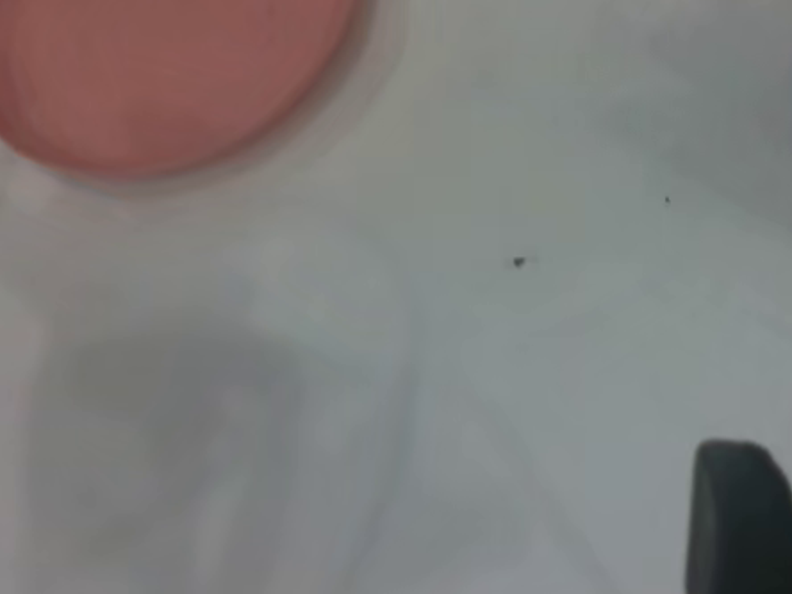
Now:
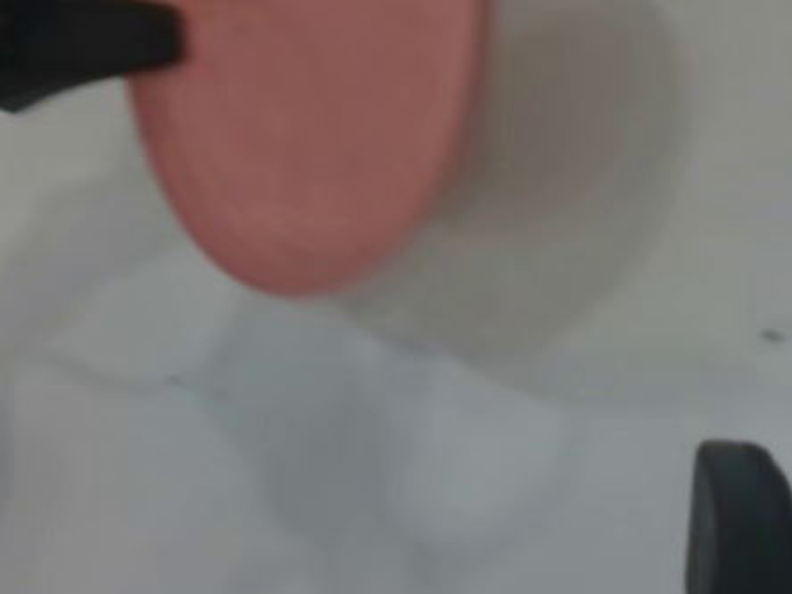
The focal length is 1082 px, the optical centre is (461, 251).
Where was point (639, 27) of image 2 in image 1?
[451, 10]
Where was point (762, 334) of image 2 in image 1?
[513, 278]
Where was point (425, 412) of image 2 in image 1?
[203, 305]
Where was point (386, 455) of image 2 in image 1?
[157, 339]
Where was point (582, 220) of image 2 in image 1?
[377, 161]
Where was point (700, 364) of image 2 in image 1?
[458, 295]
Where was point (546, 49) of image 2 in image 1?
[367, 9]
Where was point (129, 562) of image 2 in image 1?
out of view
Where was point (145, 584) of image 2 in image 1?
out of view
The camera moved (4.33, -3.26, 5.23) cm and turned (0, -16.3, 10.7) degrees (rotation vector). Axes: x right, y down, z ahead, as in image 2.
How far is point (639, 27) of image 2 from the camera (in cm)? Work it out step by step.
Match in image 1: (451, 10)
Lens distortion: small
With the camera's turn undone = (451, 10) rotated by (0, 16.3, -10.7) degrees = (717, -21)
Parallax in x = 717 - 639 = 78 px
Pixels from centre = 717 - 461 = 256 px
Depth = (focal length · move right - pixels from centre · move ahead) / parallax = (1082 · 4.33 - 256 · 5.23) / 78 = (4685.06 - 1338.88) / 78 = 3346.18 / 78 = 42.9 cm
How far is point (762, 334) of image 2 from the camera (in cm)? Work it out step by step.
Match in image 1: (513, 278)
Lens distortion: small
With the camera's turn undone = (513, 278) rotated by (0, 16.3, -10.7) degrees = (837, 239)
Parallax in y = 239 - 334 = -95 px
Pixels from centre = 239 - 251 = -12 px
Depth = (focal length · move down - pixels from centre · move ahead) / parallax = (1082 · (-3.26) - (-12) · 5.23) / (-95) = (-3527.32 - (-62.76)) / (-95) = -3464.56 / (-95) = 36.5 cm
